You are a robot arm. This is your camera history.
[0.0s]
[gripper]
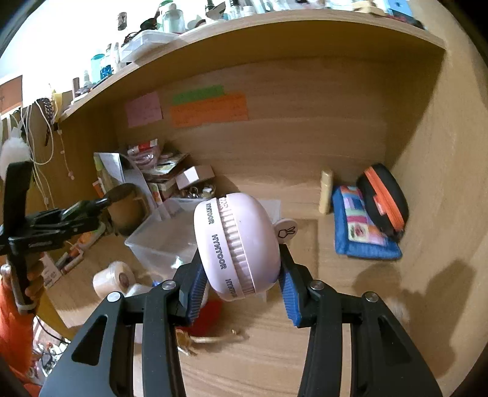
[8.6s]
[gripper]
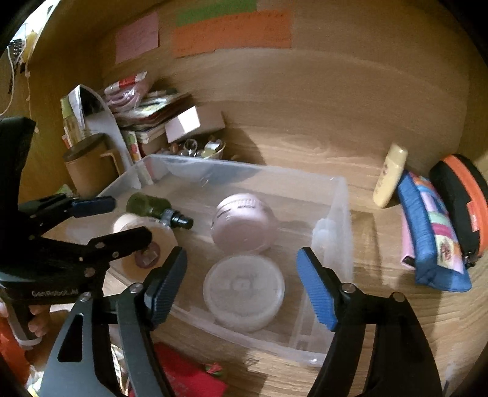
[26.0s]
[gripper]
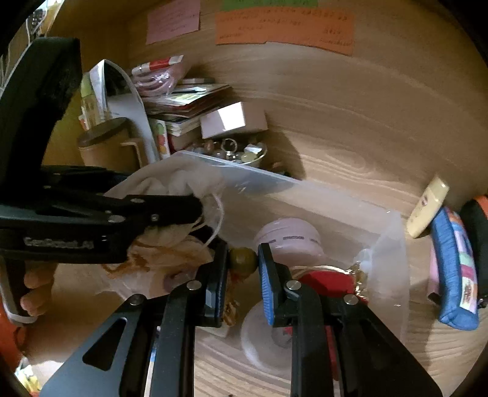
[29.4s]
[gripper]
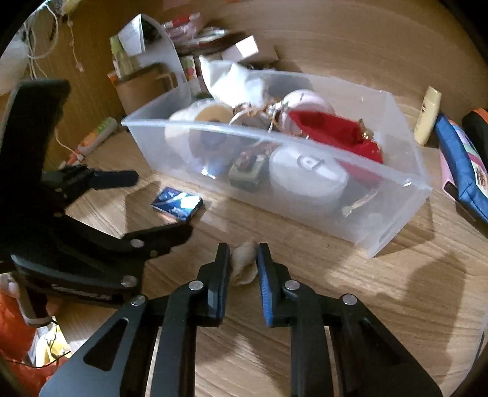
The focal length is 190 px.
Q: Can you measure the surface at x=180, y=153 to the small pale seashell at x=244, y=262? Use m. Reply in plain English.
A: Measured point to point, the surface at x=180, y=153 and the small pale seashell at x=244, y=262 are 0.102 metres apart.
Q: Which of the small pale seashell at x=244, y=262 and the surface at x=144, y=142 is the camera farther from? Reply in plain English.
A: In terms of distance to the camera, between the small pale seashell at x=244, y=262 and the surface at x=144, y=142 the larger belongs to the surface at x=144, y=142.
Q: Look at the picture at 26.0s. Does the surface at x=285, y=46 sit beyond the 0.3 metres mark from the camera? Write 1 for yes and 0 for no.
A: 0
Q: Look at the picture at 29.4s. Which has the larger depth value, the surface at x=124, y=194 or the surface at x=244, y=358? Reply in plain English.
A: Of the surface at x=124, y=194 and the surface at x=244, y=358, the one sitting further away is the surface at x=124, y=194.
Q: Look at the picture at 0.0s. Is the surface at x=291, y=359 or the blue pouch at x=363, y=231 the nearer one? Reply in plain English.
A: The surface at x=291, y=359 and the blue pouch at x=363, y=231 differ in depth, and the closer of them is the surface at x=291, y=359.
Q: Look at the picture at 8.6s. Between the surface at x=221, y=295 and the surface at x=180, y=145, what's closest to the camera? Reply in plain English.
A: Of the surface at x=221, y=295 and the surface at x=180, y=145, nearest the camera position is the surface at x=221, y=295.
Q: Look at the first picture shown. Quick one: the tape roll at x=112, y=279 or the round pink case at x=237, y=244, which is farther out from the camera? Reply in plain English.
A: As for the round pink case at x=237, y=244 and the tape roll at x=112, y=279, the farther away is the tape roll.
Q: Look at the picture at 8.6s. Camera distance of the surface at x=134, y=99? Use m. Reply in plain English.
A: Seen from the camera, the surface at x=134, y=99 lies at a depth of 0.233 metres.
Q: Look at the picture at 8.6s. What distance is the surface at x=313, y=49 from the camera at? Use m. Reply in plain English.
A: Looking through the camera, the surface at x=313, y=49 is about 0.179 metres away.
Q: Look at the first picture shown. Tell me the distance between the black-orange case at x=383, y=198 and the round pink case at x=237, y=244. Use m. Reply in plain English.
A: Measured point to point, the black-orange case at x=383, y=198 and the round pink case at x=237, y=244 are 0.276 metres apart.
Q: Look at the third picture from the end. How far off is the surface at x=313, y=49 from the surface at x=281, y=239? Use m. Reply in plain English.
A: The vector from the surface at x=281, y=239 to the surface at x=313, y=49 has a length of 0.258 metres.
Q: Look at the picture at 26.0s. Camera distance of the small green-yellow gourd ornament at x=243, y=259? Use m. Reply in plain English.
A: Measured from the camera, the small green-yellow gourd ornament at x=243, y=259 is 0.111 metres away.
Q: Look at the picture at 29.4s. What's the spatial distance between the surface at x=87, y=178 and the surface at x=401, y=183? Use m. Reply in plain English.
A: As the crow flies, the surface at x=87, y=178 to the surface at x=401, y=183 is 0.231 metres.
